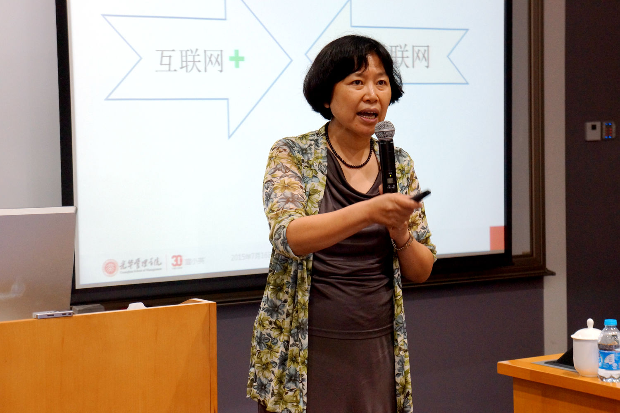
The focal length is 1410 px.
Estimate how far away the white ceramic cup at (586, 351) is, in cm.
352.0
